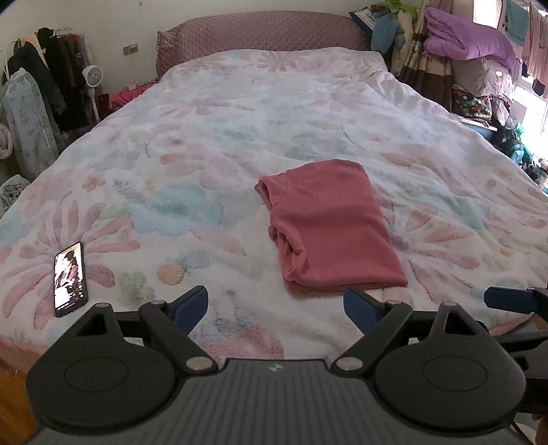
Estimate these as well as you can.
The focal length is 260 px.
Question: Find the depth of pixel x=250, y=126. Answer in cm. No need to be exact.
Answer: 79

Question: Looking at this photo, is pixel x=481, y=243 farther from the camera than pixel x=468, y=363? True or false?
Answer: true

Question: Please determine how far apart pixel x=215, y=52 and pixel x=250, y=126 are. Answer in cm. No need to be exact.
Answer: 156

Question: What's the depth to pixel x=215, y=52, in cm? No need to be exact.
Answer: 175

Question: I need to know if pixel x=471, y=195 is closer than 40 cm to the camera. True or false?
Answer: false

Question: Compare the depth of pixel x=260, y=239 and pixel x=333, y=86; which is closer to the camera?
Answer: pixel x=260, y=239

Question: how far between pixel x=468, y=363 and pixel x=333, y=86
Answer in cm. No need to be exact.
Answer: 145

